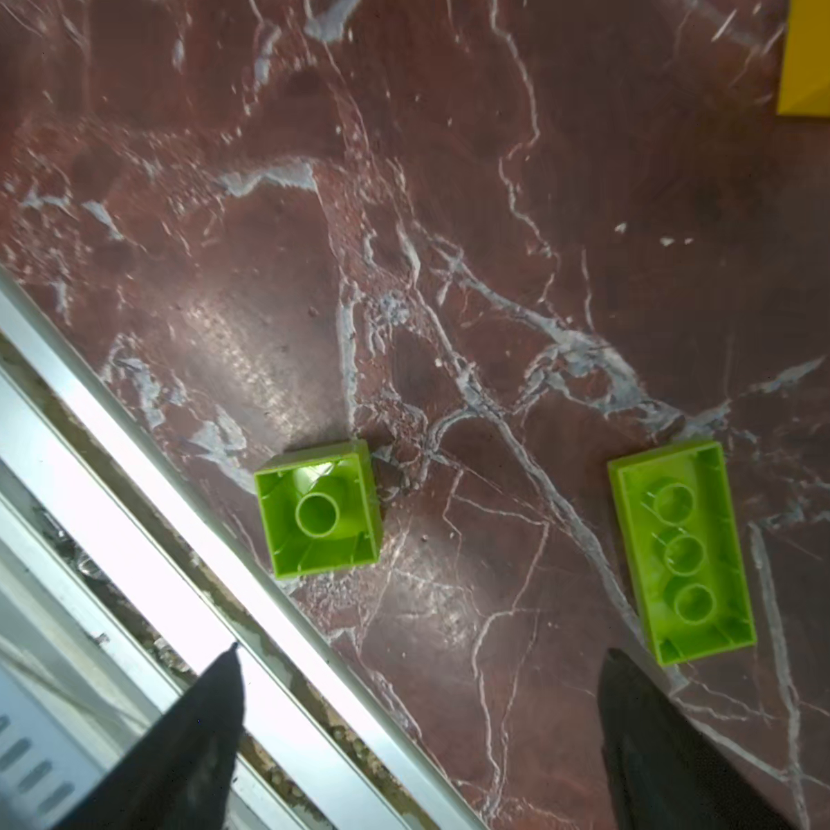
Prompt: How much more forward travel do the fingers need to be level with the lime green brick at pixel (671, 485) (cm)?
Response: approximately 5.8 centimetres

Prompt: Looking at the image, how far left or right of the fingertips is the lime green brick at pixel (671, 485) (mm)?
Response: right by 78 millimetres

